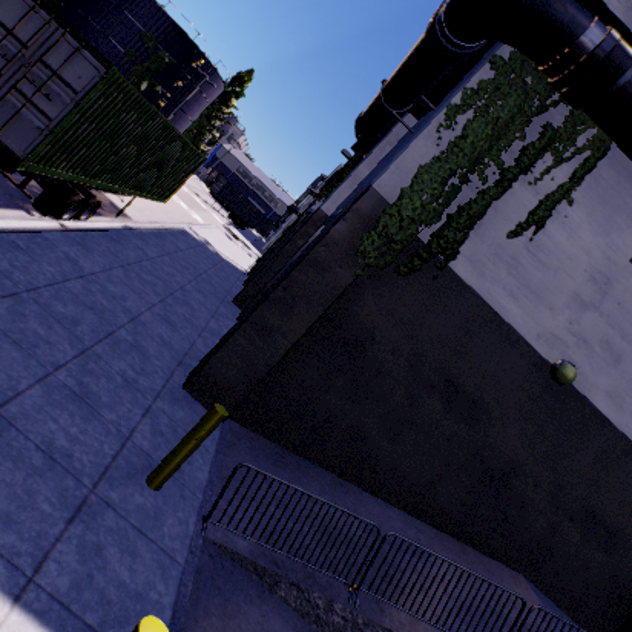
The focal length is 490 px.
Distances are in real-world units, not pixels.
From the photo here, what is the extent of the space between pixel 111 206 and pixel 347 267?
474 inches

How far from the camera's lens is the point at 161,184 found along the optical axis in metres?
16.3

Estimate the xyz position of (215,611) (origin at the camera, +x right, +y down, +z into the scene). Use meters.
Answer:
(-1.02, 2.92, 5.42)

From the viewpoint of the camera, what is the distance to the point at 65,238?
33.7 feet

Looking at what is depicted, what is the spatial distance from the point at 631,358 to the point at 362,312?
555 cm

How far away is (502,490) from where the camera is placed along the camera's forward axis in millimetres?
10390

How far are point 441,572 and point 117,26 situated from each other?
56.8m

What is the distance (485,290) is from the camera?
379 inches

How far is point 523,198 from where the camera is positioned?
368 inches

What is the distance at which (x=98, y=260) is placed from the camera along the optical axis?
10.8 meters

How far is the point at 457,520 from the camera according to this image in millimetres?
10422

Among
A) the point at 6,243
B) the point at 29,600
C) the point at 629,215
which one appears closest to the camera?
the point at 29,600

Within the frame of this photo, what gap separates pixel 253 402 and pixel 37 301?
165 inches

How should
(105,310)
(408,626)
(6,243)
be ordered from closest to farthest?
1. (408,626)
2. (6,243)
3. (105,310)

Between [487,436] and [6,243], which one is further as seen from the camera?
[487,436]

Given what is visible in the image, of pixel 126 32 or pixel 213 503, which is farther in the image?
pixel 126 32

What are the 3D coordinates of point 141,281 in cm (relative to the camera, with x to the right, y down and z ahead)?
(-428, -92, 1205)

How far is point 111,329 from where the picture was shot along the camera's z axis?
8.56 meters

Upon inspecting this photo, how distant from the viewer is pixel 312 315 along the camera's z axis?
29.2ft

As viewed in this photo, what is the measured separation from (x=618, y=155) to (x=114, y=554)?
412 inches

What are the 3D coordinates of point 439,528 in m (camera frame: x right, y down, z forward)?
(2.44, 4.10, 10.42)

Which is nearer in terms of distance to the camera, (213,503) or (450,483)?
(213,503)

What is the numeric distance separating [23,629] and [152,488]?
2.34 metres
